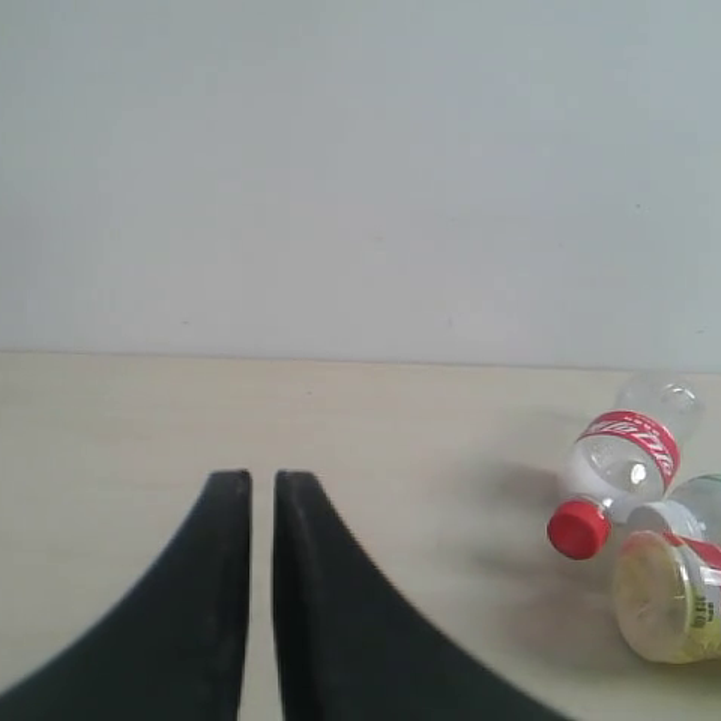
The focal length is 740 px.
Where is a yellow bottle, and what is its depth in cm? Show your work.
Position in the image: (678, 586)
Edge pixels: (679, 538), (679, 663)
Apparent span = 663 − 538 = 125 px
True span ≈ 5.9 cm
Distance = focal length × true span / apparent span = 740 × 5.9 / 125 = 34.9 cm
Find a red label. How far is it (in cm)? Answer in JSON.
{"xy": [624, 424], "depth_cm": 49.0}
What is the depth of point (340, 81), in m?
0.58
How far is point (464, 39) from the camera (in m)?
0.57
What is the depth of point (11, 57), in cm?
57.2
